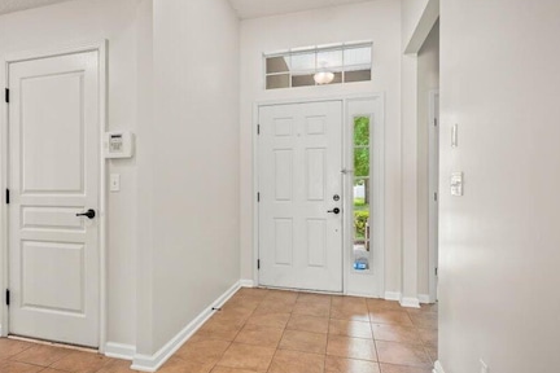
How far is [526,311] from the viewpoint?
1.22 meters

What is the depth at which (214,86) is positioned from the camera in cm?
314

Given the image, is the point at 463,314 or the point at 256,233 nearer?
the point at 463,314

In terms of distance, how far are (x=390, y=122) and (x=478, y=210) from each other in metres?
2.15

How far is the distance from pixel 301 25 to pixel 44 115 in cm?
274

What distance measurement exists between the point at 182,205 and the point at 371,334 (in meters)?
1.83

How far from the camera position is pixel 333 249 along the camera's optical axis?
3.75m

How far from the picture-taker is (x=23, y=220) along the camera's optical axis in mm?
2526

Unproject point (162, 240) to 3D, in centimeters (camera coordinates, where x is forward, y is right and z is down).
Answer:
(227, -82, 37)

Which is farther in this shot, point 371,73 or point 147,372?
point 371,73

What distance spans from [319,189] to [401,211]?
843mm

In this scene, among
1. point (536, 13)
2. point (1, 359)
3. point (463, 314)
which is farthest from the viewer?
point (1, 359)

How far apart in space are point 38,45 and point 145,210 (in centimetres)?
169

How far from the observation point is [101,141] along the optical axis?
2282 mm

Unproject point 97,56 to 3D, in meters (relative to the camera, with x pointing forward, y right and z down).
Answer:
(2.34, -1.35, -0.96)

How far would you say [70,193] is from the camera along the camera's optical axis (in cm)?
243

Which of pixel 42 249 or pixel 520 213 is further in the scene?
pixel 42 249

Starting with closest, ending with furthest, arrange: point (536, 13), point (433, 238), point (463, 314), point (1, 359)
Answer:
point (536, 13) < point (463, 314) < point (1, 359) < point (433, 238)

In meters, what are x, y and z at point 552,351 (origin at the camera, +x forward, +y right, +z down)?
(1.07, 0.77, 0.47)

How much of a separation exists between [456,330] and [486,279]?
0.53 m

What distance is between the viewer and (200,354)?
238cm

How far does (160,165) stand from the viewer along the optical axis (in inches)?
88.0

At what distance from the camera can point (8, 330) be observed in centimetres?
255
